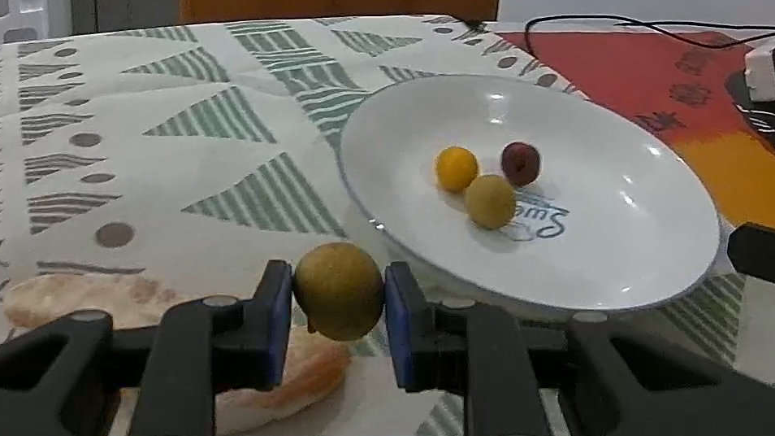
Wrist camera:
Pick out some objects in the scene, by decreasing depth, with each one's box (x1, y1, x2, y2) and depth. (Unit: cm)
dark red round fruit: [500, 142, 541, 187], 32.9 cm
orange round fruit: [435, 146, 479, 193], 31.9 cm
white plate: [339, 75, 720, 316], 31.3 cm
orange round fruit: [465, 174, 517, 229], 29.1 cm

